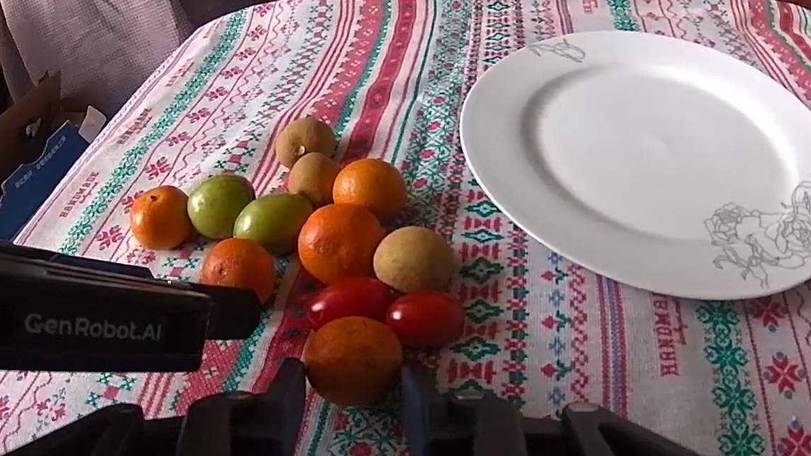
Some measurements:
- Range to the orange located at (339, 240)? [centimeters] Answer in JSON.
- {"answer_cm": 20.0}
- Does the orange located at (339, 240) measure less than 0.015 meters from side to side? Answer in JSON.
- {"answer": false}
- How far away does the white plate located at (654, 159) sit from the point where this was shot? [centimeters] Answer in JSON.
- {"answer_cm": 21.9}
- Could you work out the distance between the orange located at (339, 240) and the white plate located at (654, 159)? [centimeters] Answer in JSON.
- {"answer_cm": 15.5}
